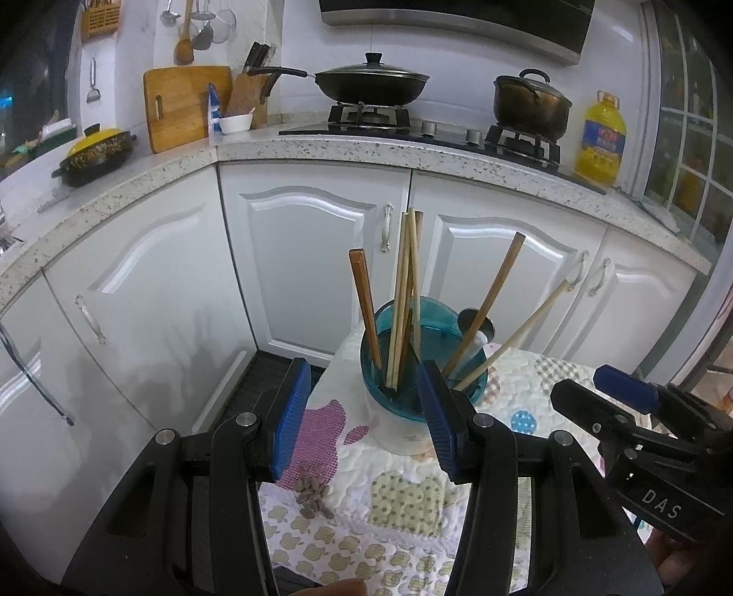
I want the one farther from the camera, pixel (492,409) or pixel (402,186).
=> pixel (402,186)
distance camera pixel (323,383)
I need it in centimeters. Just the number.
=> 36.7
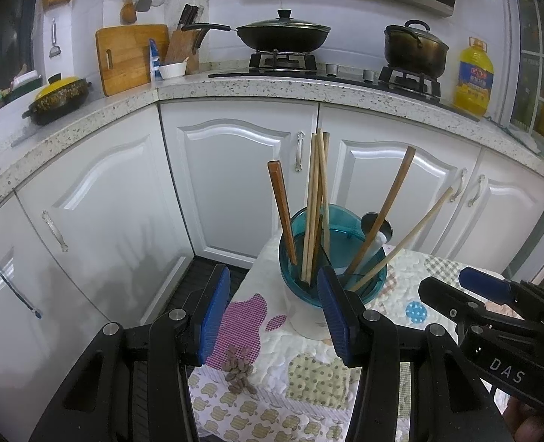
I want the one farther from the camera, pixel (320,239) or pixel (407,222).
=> pixel (407,222)
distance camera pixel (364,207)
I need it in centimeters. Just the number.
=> 60.4
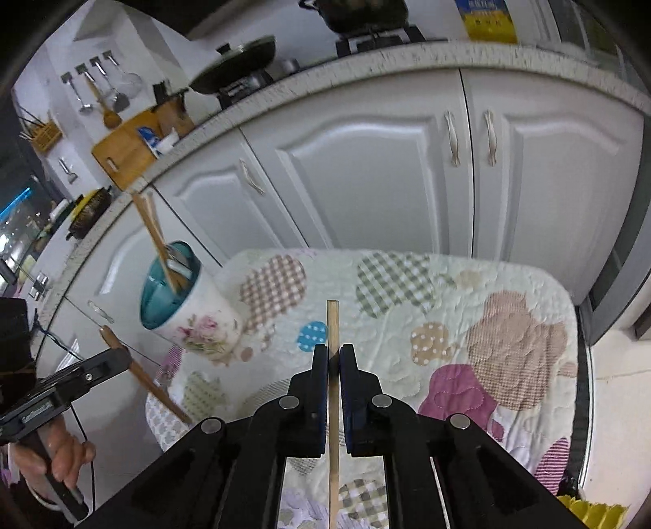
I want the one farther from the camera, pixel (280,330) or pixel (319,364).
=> pixel (280,330)
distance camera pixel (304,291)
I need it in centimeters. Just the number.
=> 35.3
